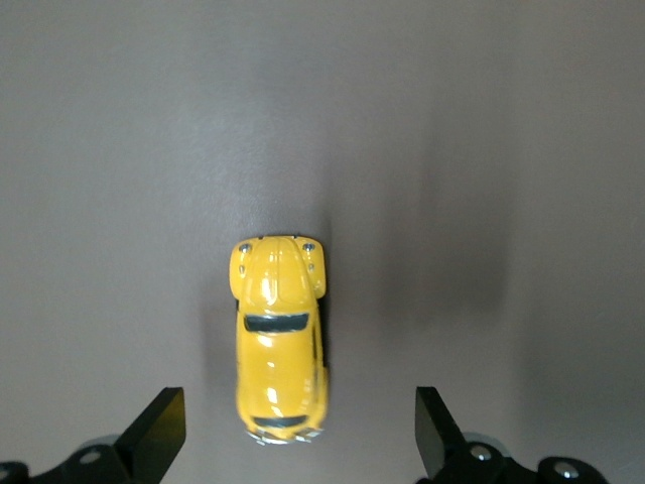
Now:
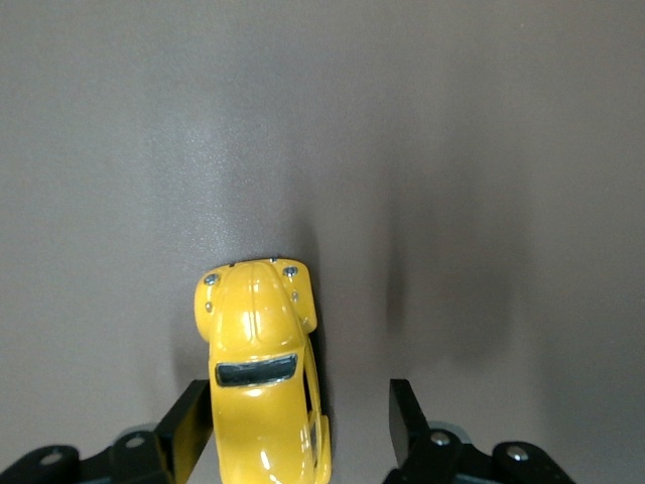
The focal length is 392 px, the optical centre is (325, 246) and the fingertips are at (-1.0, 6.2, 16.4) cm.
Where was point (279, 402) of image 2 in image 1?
[291, 348]
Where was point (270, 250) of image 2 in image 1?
[293, 229]
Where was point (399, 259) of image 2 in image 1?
[402, 243]
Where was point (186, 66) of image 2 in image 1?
[239, 70]
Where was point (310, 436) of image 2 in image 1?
[314, 378]
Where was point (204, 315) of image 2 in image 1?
[237, 275]
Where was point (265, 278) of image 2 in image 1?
[288, 251]
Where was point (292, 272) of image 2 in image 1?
[310, 248]
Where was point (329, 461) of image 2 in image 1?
[326, 401]
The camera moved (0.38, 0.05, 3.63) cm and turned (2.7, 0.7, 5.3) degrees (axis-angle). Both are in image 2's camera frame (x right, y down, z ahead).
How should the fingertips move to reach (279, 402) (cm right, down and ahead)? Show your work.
Same point in image 1: (291, 348)
Lens distortion: small
With the camera's turn undone = (291, 348) rotated by (-2.7, -0.7, -5.3) degrees = (296, 371)
Disparity in y = 371 - 402 = -31 px
Pixels from centre = 371 - 246 = 125 px
Depth = (focal length * move down - pixels from centre * move ahead) / disparity = (392 * 0.05 - 125 * 3.63) / (-31) = (19.6 - 453.75) / (-31) = -434.15 / (-31) = 14.0 cm
Right of the camera = (x - centre x) * depth / focal length = (279 - 325) * 14.0 / 392 = -1.6 cm
Down from the camera = (y - centre y) * depth / focal length = (402 - 246) * 14.0 / 392 = 5.6 cm
Offset = (right, down, depth) - fingertips = (-1.6, 5.6, 14.0) - (-1.0, 6.2, 16.4) = (-0.6, -0.6, -2.4) cm
Would the fingertips close on that exact spot? yes
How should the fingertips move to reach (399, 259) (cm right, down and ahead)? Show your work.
Same point in image 1: (402, 243)
Lens distortion: small
With the camera's turn undone = (402, 243) rotated by (-2.7, -0.7, -5.3) degrees = (397, 255)
Disparity in y = 255 - 259 = -4 px, too small to triangulate
Depth ≈ 17.0 cm
Right of the camera = (x - centre x) * depth / focal length = (399 - 325) * 17.0 / 392 = 3.2 cm
Down from the camera = (y - centre y) * depth / focal length = (259 - 246) * 17.0 / 392 = 0.6 cm
Offset = (right, down, depth) - fingertips = (3.2, 0.6, 17.0) - (-1.0, 6.2, 16.4) = (4.2, -5.6, 0.6) cm
Would the fingertips close on that exact spot? no
